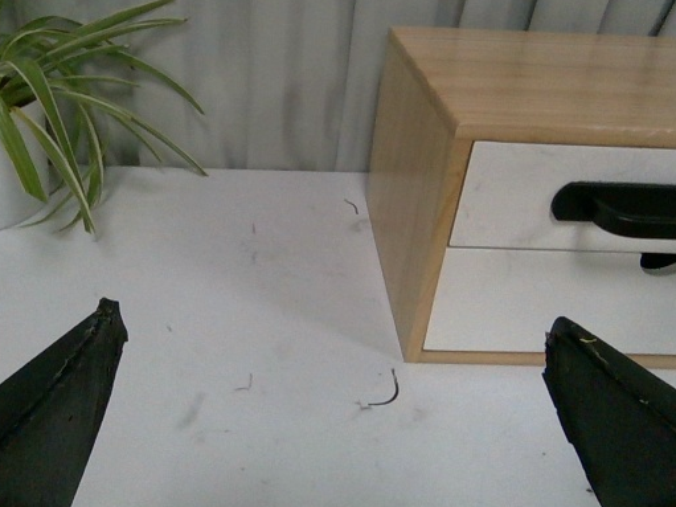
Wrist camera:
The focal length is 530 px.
Q: If the robot picked up the long black handle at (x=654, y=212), would it need to carry it left or right to reach the drawer at (x=512, y=180)?
A: left
Q: After a forward step of 9 centimetres, would the gripper's fingertips sit beyond the long black handle?
A: no
Q: Moving forward 10 centimetres, would the gripper's fingertips go farther than the drawer at (x=512, y=180)?
A: no
